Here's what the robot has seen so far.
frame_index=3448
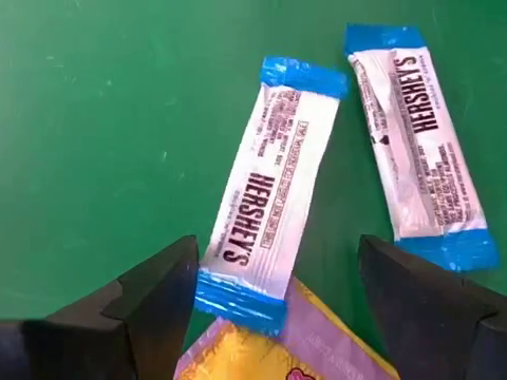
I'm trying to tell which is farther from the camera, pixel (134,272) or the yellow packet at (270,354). The yellow packet at (270,354).
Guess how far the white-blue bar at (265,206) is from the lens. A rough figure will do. Around 11 centimeters.
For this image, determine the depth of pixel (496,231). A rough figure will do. Around 12 centimeters.
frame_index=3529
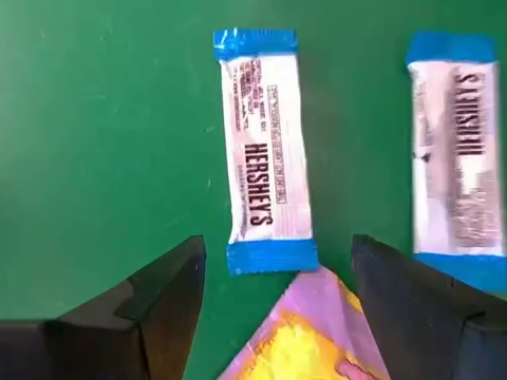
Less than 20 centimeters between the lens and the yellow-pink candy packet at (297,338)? Yes.
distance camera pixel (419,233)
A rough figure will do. Around 12 centimeters.
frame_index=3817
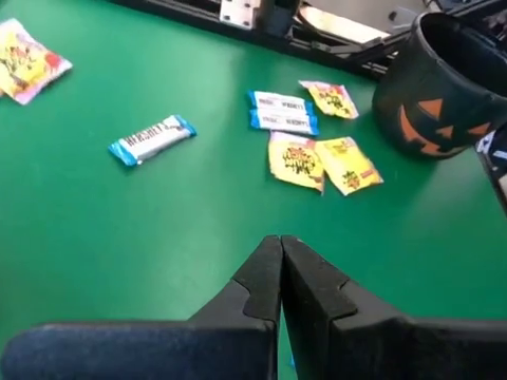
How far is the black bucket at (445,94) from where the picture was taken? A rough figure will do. Around 38 centimeters.
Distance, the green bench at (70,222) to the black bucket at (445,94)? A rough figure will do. Around 41 centimeters.
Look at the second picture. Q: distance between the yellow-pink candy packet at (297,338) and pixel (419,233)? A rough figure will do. Around 6 centimeters.
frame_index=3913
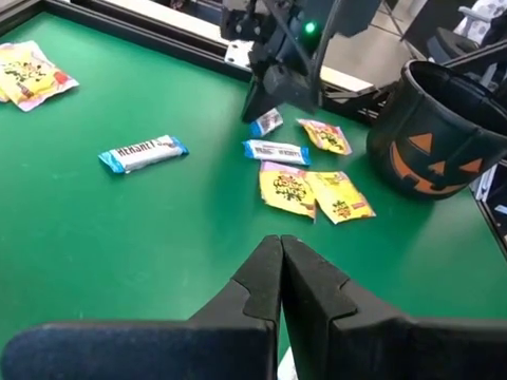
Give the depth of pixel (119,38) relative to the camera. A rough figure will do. Around 53 centimeters.
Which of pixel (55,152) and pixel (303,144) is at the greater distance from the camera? Pixel (303,144).
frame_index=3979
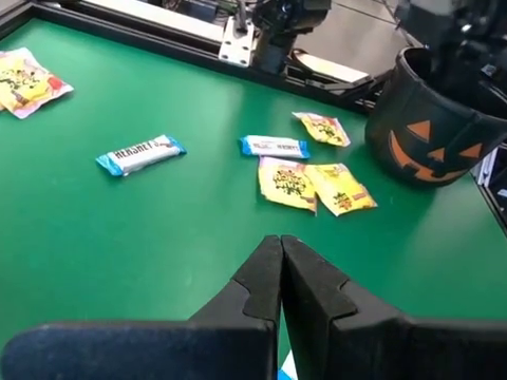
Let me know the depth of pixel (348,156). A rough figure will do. Around 48 centimeters.
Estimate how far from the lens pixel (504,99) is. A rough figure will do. Around 46 centimeters.
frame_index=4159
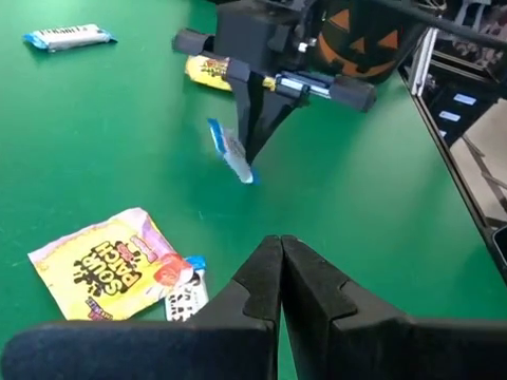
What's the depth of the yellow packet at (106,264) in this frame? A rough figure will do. Around 22 centimeters.
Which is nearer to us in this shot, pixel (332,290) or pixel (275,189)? Pixel (332,290).
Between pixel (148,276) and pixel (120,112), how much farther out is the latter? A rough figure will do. Around 11 centimeters.
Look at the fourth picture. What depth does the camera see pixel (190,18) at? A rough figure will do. Around 65 centimeters.
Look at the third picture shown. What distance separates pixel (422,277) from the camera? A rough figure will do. Around 37 centimeters.
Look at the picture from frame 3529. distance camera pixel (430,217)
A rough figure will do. Around 12 centimeters.
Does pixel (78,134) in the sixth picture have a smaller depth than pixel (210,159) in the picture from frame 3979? Yes.
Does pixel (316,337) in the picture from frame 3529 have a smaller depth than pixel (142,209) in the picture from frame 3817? Yes.
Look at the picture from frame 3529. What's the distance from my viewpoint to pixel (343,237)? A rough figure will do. Around 13 centimeters.
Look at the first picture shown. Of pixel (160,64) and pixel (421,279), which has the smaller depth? Pixel (421,279).
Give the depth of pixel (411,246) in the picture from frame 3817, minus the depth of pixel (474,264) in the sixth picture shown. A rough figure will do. 5 centimeters.
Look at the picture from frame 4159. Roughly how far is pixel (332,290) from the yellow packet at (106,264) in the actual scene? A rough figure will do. Around 19 centimeters.
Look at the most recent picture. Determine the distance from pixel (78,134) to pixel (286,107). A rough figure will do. Around 19 centimeters.
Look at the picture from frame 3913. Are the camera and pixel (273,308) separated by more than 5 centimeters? Yes.
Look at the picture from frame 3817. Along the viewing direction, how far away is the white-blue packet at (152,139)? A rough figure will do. Around 36 centimeters.
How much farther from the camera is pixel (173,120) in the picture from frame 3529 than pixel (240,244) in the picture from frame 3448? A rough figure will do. 3 centimeters.
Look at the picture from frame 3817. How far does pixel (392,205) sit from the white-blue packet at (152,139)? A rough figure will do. Around 29 centimeters.
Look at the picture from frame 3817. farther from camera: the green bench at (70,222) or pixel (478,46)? Pixel (478,46).
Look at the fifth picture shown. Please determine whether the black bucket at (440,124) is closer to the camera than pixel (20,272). No.
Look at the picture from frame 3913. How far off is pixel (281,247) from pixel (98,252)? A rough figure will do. Around 24 centimeters.
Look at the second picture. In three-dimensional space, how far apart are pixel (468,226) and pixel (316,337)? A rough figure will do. Around 7 centimeters.
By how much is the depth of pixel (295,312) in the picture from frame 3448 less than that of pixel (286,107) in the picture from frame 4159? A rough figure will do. 20 centimeters.
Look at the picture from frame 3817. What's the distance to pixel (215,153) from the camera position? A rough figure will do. Around 38 centimeters.
